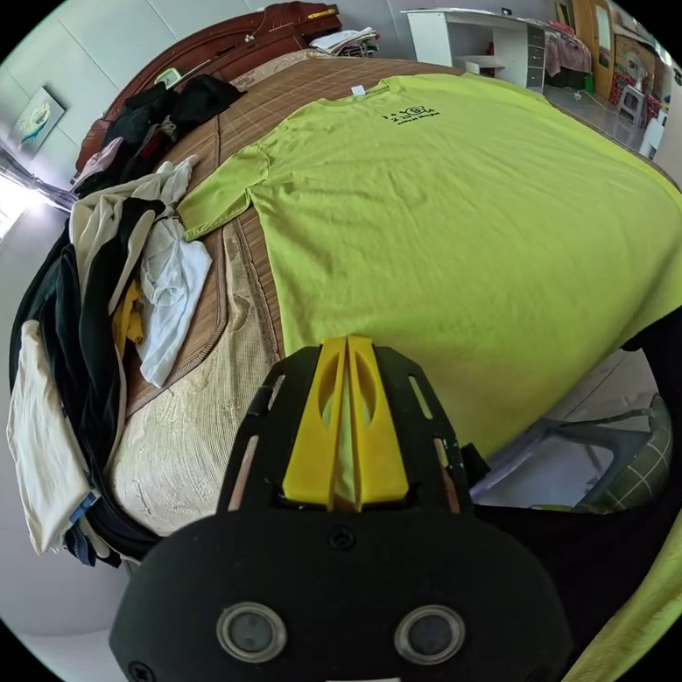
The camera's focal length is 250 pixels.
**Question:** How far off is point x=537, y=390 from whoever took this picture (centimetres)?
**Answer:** The camera sees point x=537, y=390 at a depth of 14.1 centimetres.

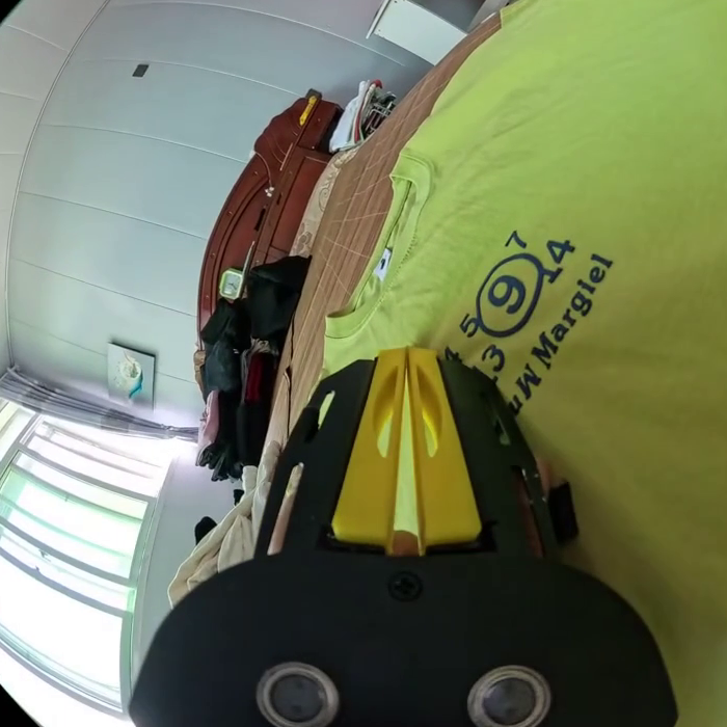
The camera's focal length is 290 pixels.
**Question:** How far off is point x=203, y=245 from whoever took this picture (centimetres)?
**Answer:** The camera sees point x=203, y=245 at a depth of 179.6 centimetres.

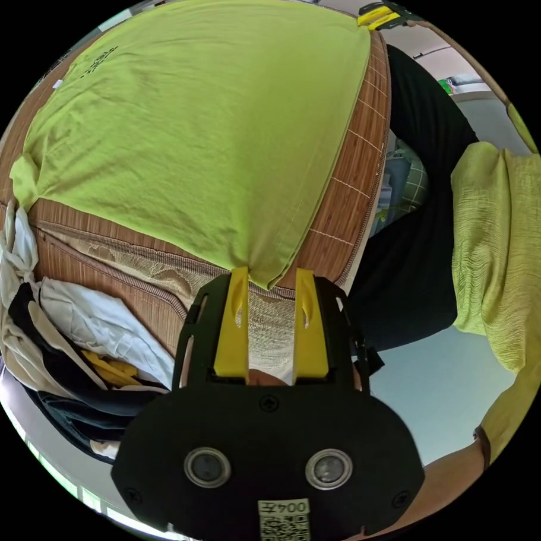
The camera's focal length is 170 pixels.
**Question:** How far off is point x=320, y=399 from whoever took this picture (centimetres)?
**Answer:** The camera sees point x=320, y=399 at a depth of 4.5 centimetres.

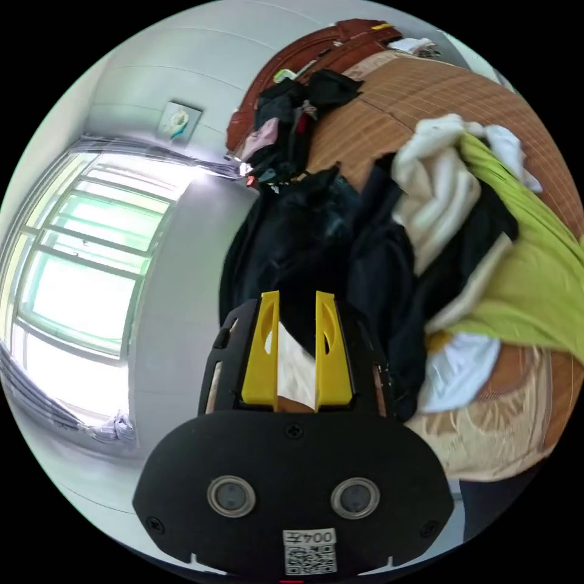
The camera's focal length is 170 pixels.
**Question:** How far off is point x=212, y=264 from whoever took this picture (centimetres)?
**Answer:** The camera sees point x=212, y=264 at a depth of 144.3 centimetres.

